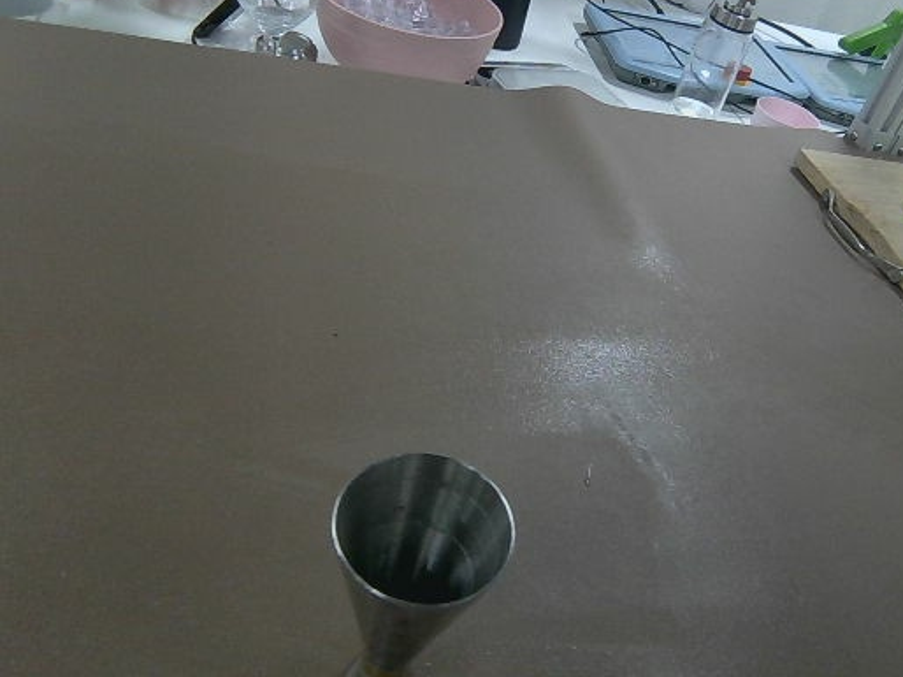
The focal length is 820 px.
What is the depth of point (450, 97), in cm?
67.6
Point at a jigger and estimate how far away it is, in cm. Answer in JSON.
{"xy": [424, 528], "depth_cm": 23.7}
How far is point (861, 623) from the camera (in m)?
0.369
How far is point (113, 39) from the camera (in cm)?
59.7
